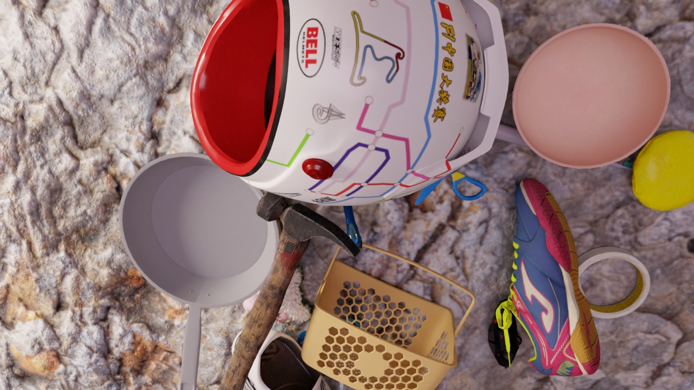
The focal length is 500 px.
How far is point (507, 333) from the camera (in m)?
0.646
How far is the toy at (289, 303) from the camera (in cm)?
69.8
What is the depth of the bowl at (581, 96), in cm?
54.4
